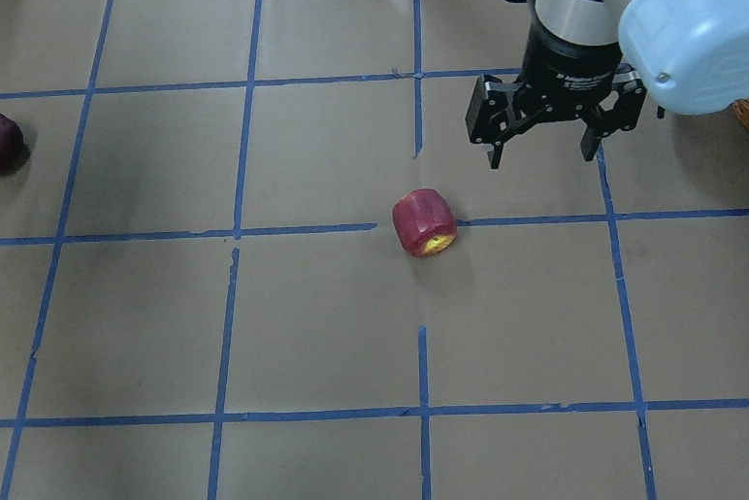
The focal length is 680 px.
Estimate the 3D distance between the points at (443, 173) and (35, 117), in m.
0.60
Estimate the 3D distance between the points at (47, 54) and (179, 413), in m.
0.61
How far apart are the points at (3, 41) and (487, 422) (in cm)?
92.6
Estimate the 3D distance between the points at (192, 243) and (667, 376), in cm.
61.6
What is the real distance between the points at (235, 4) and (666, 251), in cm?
73.2
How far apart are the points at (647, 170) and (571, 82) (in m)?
0.43
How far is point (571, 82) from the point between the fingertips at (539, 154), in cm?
14.2
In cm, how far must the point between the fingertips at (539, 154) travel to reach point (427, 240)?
21.5
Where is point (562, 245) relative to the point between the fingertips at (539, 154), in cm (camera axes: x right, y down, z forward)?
7.0, 9.0, 20.9
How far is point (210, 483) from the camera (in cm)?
76.4
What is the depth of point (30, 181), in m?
0.95
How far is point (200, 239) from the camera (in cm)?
89.7
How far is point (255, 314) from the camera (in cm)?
84.3
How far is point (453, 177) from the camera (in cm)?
91.1
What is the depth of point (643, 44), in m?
0.35
